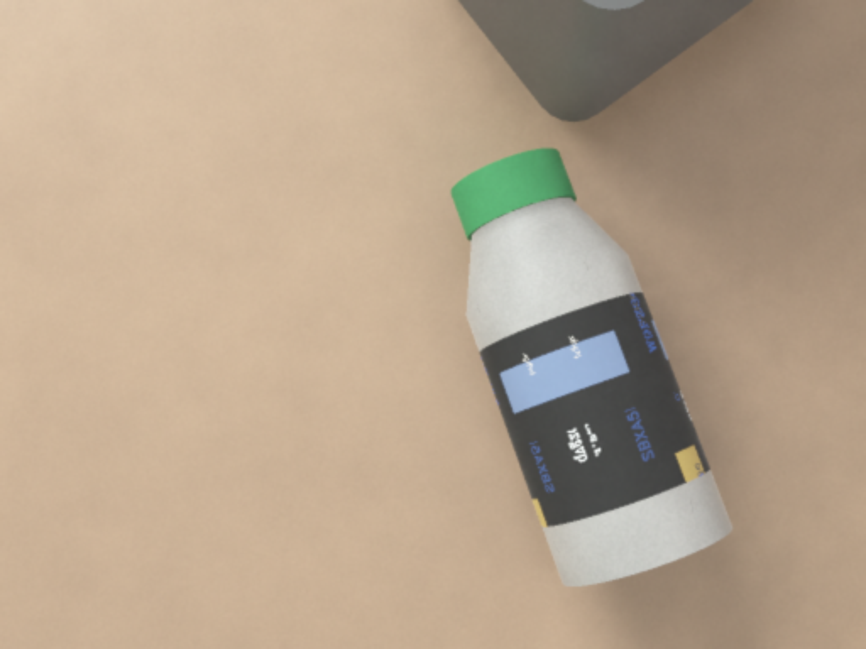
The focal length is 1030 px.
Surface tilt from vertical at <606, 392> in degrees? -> 87
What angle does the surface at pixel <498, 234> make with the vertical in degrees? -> 49
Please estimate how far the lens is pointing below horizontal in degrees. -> 83
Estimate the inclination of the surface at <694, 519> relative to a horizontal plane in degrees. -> 29
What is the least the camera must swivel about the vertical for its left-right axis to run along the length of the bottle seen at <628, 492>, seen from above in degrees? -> 71
